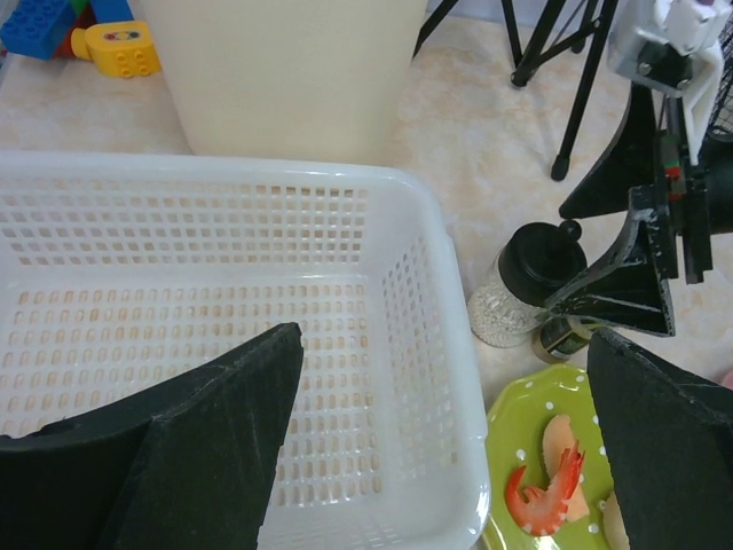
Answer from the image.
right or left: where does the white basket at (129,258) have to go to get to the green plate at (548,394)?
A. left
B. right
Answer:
B
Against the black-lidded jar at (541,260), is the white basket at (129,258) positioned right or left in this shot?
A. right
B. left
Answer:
B
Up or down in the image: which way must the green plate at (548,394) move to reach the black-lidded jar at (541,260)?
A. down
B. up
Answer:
B
